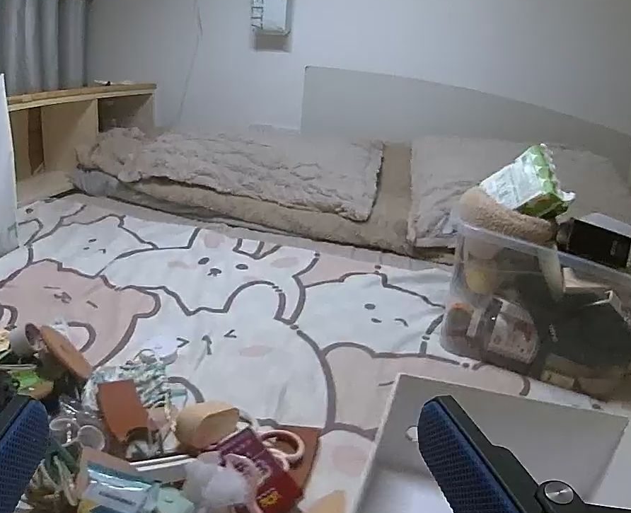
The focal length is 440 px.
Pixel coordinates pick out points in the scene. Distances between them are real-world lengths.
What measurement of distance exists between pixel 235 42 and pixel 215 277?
955 mm

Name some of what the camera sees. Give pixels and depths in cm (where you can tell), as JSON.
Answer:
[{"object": "white plush", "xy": [218, 487], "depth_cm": 30.4}, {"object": "white open box", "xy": [508, 402], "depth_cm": 37.0}, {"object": "full clear plastic bin", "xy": [551, 303]}, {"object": "red booklet", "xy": [268, 466], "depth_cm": 35.9}]

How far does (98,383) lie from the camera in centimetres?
44.4

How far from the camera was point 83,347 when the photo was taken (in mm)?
547

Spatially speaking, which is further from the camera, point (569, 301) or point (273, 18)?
point (273, 18)

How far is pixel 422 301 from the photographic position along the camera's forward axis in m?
0.796

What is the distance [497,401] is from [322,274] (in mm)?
507

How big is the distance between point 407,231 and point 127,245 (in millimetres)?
632

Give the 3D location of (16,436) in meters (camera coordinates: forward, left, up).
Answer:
(0.073, 0.064, -0.040)

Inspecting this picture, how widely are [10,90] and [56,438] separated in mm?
1315

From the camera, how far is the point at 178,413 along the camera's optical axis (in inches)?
16.71

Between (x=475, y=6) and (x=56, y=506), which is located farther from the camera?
(x=475, y=6)

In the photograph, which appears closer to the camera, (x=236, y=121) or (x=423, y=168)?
(x=423, y=168)

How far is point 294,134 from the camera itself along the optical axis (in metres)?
1.315

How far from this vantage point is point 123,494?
0.290 metres

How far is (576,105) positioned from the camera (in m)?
1.189

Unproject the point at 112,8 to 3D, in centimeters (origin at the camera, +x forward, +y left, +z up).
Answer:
(136.6, 74.1, 98.6)

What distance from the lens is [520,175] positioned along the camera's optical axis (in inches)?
23.51
